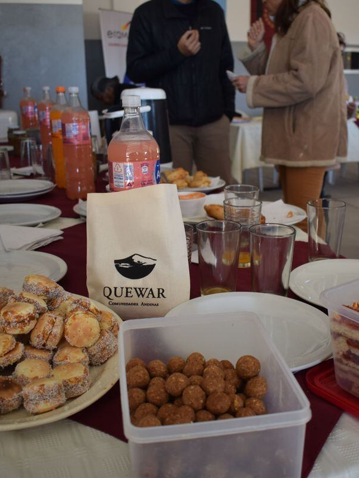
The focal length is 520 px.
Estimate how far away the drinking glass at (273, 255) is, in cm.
97.0
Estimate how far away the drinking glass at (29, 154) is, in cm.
249.6
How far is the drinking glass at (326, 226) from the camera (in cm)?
119.9
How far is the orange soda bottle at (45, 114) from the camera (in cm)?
248.6
